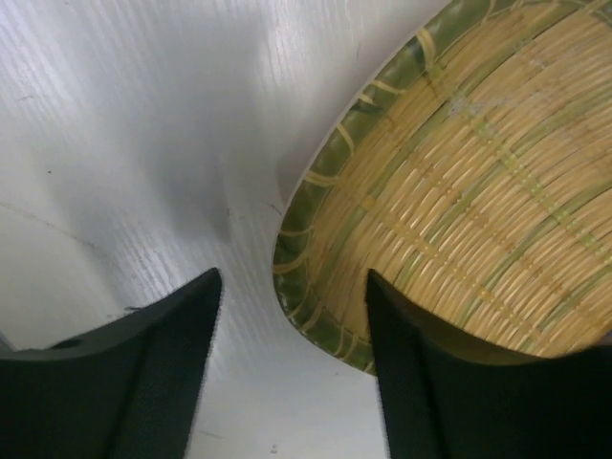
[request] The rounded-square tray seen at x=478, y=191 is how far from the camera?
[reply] 16 centimetres
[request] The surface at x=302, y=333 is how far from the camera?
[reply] 15 centimetres
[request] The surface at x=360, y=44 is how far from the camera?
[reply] 14 centimetres
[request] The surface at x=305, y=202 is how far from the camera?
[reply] 13 centimetres
